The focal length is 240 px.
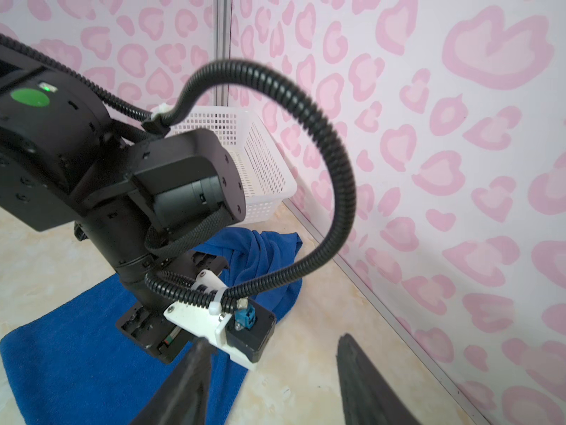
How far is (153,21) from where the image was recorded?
55.7cm

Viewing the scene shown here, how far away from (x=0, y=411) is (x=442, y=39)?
0.661 metres

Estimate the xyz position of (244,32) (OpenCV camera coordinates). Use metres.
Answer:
(-0.099, -0.424, 0.596)

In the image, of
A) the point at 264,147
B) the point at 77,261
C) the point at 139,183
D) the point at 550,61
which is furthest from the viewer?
the point at 264,147

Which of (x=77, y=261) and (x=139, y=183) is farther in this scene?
(x=77, y=261)

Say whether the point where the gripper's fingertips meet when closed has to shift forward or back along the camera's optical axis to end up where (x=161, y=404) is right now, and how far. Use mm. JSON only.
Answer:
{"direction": "back", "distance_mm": 33}

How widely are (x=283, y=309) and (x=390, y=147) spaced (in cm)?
30.2

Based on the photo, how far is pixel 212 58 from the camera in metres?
0.681

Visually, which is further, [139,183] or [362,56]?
[362,56]

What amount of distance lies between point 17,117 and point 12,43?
2.83 inches

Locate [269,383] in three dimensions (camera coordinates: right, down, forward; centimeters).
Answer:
(-2.0, 22.2, 33.0)

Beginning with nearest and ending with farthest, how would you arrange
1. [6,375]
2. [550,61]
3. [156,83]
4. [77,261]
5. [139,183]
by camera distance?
[139,183]
[550,61]
[6,375]
[77,261]
[156,83]

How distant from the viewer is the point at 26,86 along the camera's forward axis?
12.7 centimetres

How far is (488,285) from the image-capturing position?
0.331 meters

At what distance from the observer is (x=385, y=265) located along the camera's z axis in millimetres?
453

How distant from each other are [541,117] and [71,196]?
416mm

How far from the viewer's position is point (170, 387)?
6.7 cm

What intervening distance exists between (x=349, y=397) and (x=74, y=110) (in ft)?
0.651

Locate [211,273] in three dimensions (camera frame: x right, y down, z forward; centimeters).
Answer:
(-7.2, 5.8, 23.6)

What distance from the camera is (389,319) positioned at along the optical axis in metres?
0.450

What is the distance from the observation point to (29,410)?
257 mm

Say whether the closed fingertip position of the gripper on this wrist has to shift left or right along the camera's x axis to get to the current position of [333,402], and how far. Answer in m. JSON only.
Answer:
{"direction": "right", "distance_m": 0.075}

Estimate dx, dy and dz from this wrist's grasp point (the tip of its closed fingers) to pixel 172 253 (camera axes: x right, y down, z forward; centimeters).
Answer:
(-7.8, -2.2, 8.1)

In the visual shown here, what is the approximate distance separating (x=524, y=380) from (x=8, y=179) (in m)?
0.553

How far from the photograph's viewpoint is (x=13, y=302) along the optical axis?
32.5 cm

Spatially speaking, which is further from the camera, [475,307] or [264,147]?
[264,147]

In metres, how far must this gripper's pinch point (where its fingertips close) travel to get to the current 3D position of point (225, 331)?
0.109
